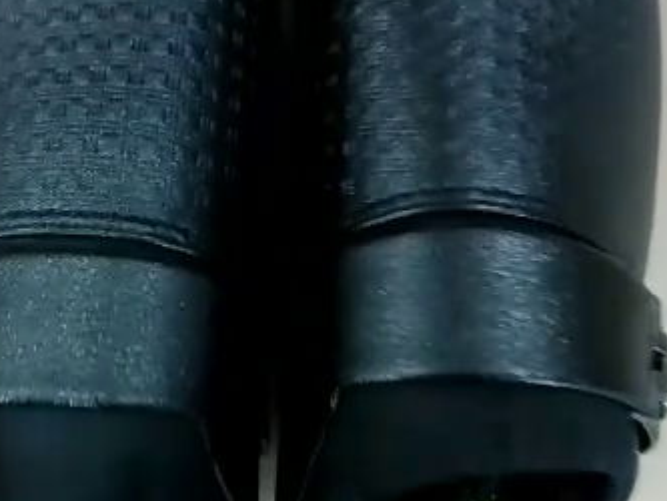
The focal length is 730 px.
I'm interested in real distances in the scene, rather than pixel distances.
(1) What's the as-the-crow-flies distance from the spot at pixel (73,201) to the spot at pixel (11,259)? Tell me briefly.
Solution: Best guess: 0.5 inches.
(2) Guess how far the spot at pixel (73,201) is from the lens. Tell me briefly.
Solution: The spot at pixel (73,201) sits about 4.2 inches away.
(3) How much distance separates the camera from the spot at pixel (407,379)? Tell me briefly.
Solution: 4.3 inches, roughly.
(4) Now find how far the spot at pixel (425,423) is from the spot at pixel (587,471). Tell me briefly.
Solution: Just about 1.2 inches.
